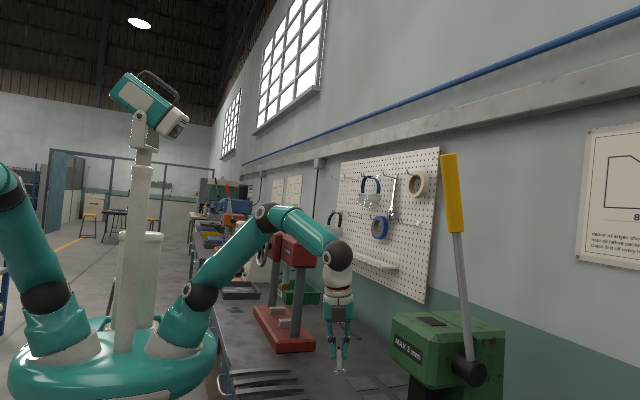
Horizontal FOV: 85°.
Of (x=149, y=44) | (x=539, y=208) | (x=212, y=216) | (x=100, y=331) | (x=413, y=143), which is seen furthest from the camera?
(x=149, y=44)

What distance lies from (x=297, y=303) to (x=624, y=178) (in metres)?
1.04

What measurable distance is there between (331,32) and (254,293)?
1977 millimetres

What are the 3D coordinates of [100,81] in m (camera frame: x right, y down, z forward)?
(-7.857, -4.242, 12.500)

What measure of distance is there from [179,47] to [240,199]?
12.22 meters

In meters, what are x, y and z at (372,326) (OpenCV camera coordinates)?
(0.259, 0.623, 1.720)

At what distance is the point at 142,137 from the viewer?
96.8 centimetres

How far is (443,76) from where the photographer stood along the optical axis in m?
1.42

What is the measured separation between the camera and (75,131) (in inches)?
488.12

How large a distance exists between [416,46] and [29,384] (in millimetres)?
1800

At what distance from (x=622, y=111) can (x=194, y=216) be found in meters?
7.78

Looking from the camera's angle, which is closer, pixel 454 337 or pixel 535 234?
pixel 454 337

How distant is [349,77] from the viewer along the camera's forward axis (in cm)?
226.5

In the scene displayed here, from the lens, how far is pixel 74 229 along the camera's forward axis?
9.82m

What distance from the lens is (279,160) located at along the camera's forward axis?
11.502 feet

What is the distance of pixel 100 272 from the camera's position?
18.011 ft

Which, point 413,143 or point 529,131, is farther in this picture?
point 413,143

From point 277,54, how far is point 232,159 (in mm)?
3397

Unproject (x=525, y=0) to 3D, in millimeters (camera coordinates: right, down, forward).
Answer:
(645, -627, 1097)

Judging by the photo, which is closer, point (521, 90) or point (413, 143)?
point (521, 90)

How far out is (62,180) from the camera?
360.07 inches

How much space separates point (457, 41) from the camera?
136.4 cm

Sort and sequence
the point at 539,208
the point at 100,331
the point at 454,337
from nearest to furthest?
the point at 454,337 → the point at 539,208 → the point at 100,331
